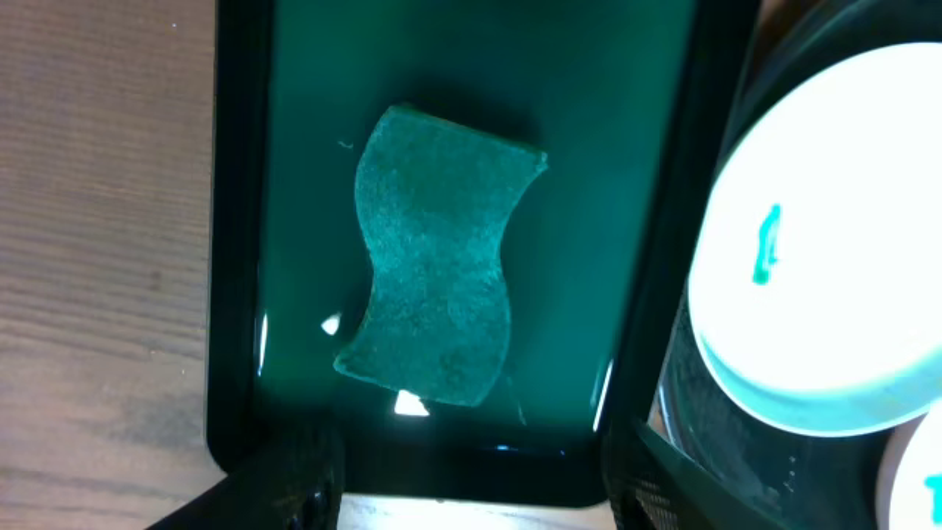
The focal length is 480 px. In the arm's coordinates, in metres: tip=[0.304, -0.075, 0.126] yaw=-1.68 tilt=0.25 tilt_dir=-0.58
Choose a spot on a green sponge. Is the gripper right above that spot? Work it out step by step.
Green sponge: at (446, 175)
Where the gripper would land: (442, 289)
Error right in the image ≈ 0.002 m
Error up in the image ≈ 0.046 m
Image right, in the arm's axes = (cos(yaw), sin(yaw)) = (cos(-1.68), sin(-1.68)) = (-0.109, -0.994)
Image up, in the arm's axes = (-sin(yaw), cos(yaw)) = (0.994, -0.109)
Move = error right × image right + error up × image up = 0.002 × (-0.109, -0.994) + 0.046 × (0.994, -0.109) = (0.046, -0.007) m
New position = tip + move = (0.304, -0.075) + (0.046, -0.007) = (0.350, -0.082) m
Distance to move = √(0.046² + (-0.007)²) = 0.047 m
Lined up (within 0.02 m)? 0.047 ≥ 0.02, so no
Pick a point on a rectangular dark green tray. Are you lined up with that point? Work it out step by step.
Rectangular dark green tray: at (537, 87)
Where the gripper would land: (442, 289)
Error right in the image ≈ 0.043 m
Error up in the image ≈ 0.083 m
Image right, in the arm's axes = (cos(yaw), sin(yaw)) = (cos(-1.68), sin(-1.68)) = (-0.109, -0.994)
Image up, in the arm's axes = (-sin(yaw), cos(yaw)) = (0.994, -0.109)
Move = error right × image right + error up × image up = 0.043 × (-0.109, -0.994) + 0.083 × (0.994, -0.109) = (0.078, -0.052) m
New position = tip + move = (0.304, -0.075) + (0.078, -0.052) = (0.382, -0.127) m
Distance to move = √(0.078² + (-0.052)²) = 0.094 m
Lined up (within 0.02 m)? 0.094 ≥ 0.02, so no
